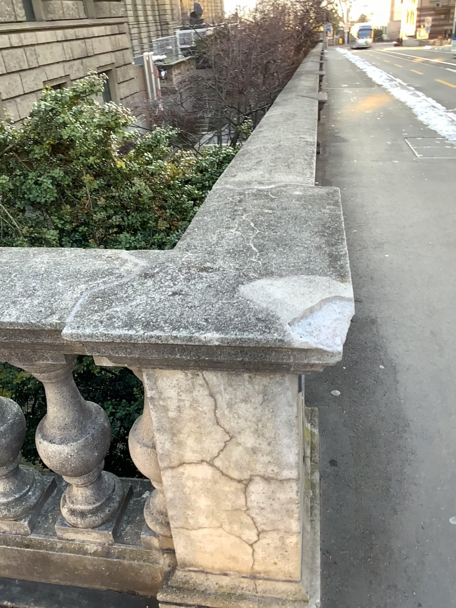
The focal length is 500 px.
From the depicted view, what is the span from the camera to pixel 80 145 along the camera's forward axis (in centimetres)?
249

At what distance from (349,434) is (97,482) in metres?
1.10

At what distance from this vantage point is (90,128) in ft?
7.99

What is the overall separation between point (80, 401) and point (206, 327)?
0.63 metres

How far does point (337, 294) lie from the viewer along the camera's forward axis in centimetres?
99

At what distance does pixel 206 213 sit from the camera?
1.44 metres

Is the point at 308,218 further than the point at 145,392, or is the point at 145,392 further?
the point at 308,218

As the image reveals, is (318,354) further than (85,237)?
No

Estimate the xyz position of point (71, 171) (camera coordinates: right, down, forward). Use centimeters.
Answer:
(-84, -68, 270)

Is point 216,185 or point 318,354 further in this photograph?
point 216,185

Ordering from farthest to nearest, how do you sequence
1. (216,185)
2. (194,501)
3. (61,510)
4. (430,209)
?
(430,209), (216,185), (61,510), (194,501)

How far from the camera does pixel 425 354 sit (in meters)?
2.62

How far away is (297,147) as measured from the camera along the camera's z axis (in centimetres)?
219

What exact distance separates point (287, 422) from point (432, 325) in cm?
203

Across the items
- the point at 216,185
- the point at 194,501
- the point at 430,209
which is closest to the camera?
the point at 194,501

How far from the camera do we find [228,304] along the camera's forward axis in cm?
96

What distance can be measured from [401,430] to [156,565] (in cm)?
116

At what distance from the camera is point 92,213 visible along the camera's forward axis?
8.93ft

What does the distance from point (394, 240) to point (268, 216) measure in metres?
3.00

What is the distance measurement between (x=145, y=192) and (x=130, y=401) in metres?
1.12

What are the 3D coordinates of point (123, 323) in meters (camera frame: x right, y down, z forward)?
(-0.19, 0.05, 0.94)

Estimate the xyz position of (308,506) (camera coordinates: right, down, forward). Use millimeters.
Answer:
(256, 652, 1570)

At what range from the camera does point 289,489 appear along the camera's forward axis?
1214 millimetres
